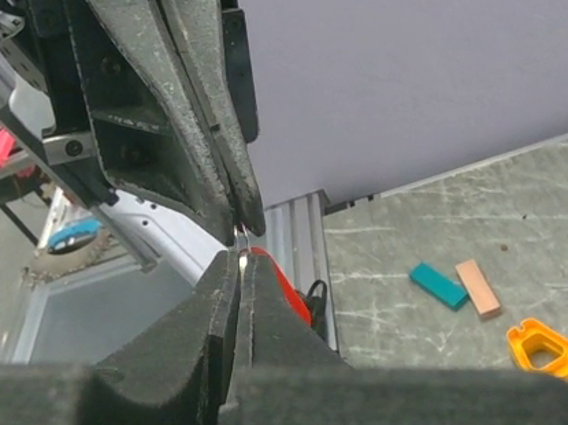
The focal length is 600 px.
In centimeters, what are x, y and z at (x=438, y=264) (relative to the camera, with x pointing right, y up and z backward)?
(19.6, -6.6, -76.5)

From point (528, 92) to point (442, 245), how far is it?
0.24m

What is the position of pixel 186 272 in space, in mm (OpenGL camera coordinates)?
(-96, -59, -584)

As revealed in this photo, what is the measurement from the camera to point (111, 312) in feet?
3.07

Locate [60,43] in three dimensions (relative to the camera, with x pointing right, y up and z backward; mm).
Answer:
(-76, 57, -196)

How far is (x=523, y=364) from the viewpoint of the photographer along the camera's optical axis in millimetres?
612

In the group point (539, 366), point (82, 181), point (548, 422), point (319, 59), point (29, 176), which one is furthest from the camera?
point (29, 176)

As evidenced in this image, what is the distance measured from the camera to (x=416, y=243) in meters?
0.80

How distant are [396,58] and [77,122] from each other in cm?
61.1

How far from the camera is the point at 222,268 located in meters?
0.13

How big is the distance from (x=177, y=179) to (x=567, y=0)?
0.70 meters

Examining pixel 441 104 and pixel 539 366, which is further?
pixel 441 104

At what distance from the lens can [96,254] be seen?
1049 mm

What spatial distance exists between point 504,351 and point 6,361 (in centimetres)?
76.0

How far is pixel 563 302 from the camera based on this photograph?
0.67m

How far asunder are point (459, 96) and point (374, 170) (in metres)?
0.16

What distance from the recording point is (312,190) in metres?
0.92

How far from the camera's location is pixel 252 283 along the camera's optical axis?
118mm

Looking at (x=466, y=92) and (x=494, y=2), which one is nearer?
(x=494, y=2)

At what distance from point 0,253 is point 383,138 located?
7.441 ft

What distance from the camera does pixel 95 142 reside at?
203 mm

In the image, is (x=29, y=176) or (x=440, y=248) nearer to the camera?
(x=440, y=248)

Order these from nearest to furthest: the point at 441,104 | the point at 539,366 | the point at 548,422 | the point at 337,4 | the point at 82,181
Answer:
the point at 548,422, the point at 82,181, the point at 539,366, the point at 337,4, the point at 441,104
